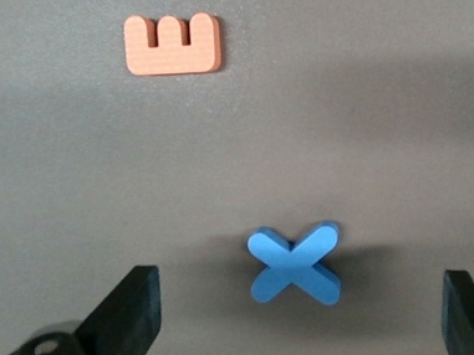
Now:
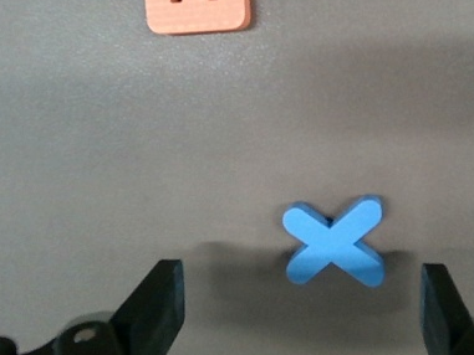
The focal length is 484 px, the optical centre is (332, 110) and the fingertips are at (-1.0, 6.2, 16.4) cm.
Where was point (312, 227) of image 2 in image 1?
[274, 251]
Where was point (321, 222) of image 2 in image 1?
[283, 246]
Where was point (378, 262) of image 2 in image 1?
[335, 283]
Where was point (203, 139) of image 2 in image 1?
[177, 169]
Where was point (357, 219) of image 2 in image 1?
[317, 242]
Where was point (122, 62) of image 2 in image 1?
[104, 99]
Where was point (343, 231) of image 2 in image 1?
[303, 254]
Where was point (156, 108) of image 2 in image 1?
[134, 141]
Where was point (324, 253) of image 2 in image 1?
[284, 274]
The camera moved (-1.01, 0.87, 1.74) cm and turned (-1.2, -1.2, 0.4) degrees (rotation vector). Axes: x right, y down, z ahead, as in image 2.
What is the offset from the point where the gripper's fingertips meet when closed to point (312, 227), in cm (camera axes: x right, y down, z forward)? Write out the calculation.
In image 1: (274, 251)
Lens distortion: small
Without the rotation = (274, 251) rotated by (1.2, 1.2, -0.4) degrees = (286, 240)
Parallax in x = 286 − 312 = -26 px
Pixels from centre = 286 − 332 = -46 px
Depth = (focal length × move right − pixels from centre × move ahead) / parallax = (484 × (-1.01) − (-46) × 1.74) / (-26) = (-488.84 − (-80.04)) / (-26) = -408.8 / (-26) = 15.7 cm
Right of the camera = (x − centre x) × depth / focal length = (312 − 332) × 15.7 / 484 = -0.6 cm
Down from the camera = (y − centre y) × depth / focal length = (227 − 110) × 15.7 / 484 = 3.8 cm
Offset = (right, down, depth) − fingertips = (-0.6, 3.8, 15.7) − (-1.0, 6.2, 16.4) = (0.4, -2.4, -0.7) cm
Between the fingers? no
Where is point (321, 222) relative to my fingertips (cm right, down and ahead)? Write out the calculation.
In image 1: (283, 246)
Lens distortion: small
Without the rotation = (283, 246) rotated by (1.2, 1.2, -0.4) degrees = (294, 235)
Parallax in x = 294 − 321 = -27 px
Pixels from centre = 294 − 332 = -38 px
Depth = (focal length × move right − pixels from centre × move ahead) / parallax = (484 × (-1.01) − (-38) × 1.74) / (-27) = (-488.84 − (-66.12)) / (-27) = -422.72 / (-27) = 15.7 cm
Right of the camera = (x − centre x) × depth / focal length = (321 − 332) × 15.7 / 484 = -0.4 cm
Down from the camera = (y − centre y) × depth / focal length = (222 − 110) × 15.7 / 484 = 3.6 cm
Offset = (right, down, depth) − fingertips = (-0.4, 3.6, 15.7) − (-1.0, 6.2, 16.4) = (0.6, -2.6, -0.7) cm
Between the fingers? no
